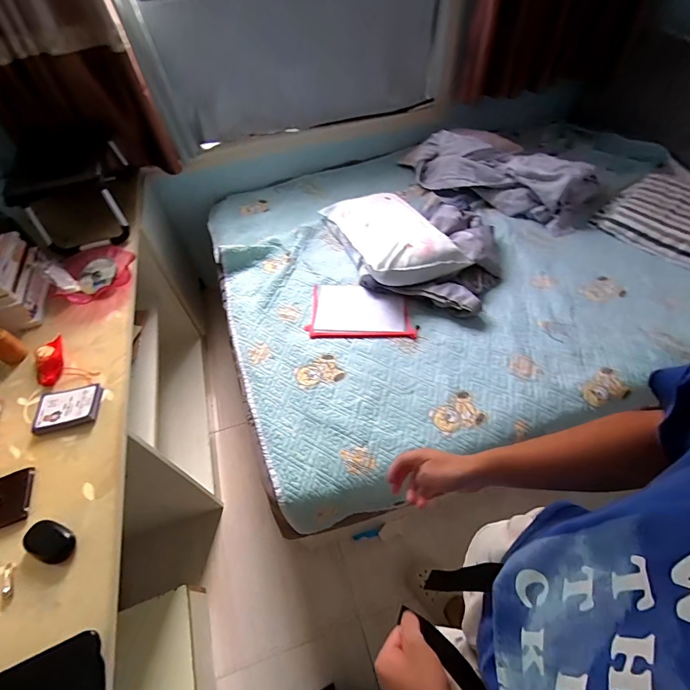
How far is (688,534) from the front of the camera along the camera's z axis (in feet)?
0.724

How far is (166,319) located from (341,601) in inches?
49.92

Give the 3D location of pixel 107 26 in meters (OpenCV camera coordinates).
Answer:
(-0.726, -0.974, 1.101)

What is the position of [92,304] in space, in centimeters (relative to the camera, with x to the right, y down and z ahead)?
(-70.9, -11.5, 101.0)

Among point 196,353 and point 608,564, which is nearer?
point 608,564

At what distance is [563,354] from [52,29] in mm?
1849

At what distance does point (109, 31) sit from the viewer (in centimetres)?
111.0

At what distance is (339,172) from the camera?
1.744 metres

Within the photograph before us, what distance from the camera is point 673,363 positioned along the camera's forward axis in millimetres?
1029

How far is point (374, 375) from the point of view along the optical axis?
1.063 m

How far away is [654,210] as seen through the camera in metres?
1.287

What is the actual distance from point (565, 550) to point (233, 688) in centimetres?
115.1

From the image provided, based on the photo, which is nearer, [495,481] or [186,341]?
[495,481]

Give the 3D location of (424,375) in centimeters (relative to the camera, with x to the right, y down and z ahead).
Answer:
(23.5, 8.9, 106.1)

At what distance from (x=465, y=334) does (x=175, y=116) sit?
1.429 meters

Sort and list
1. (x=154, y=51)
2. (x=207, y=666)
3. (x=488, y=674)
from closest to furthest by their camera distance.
1. (x=488, y=674)
2. (x=207, y=666)
3. (x=154, y=51)

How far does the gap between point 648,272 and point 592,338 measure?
0.363 meters

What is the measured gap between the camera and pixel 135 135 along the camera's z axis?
1381 mm

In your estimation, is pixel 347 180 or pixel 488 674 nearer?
pixel 488 674

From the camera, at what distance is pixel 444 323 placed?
116.5 centimetres

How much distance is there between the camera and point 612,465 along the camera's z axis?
0.428 m

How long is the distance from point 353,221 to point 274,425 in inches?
32.74

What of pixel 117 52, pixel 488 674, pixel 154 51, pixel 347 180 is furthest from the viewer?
pixel 347 180
